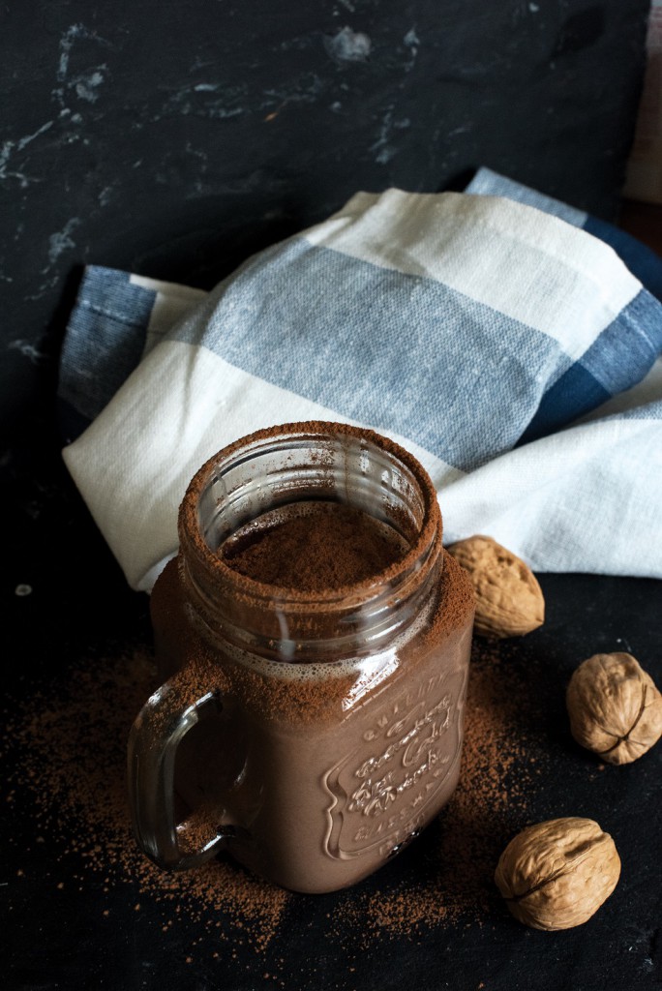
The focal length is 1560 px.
Is the walnut at (557,872)'s width bigger than 9 cm?
no
For a two-finger grasp, how wide is the hot chocolate in jar?
Maybe 8.9 cm.
Tell me how far it is between the walnut at (557,872) and the jar rim at (285,590).
~12.8 cm
What is the maximum extent of the hot chocolate in jar?
That's around 13.0 cm.
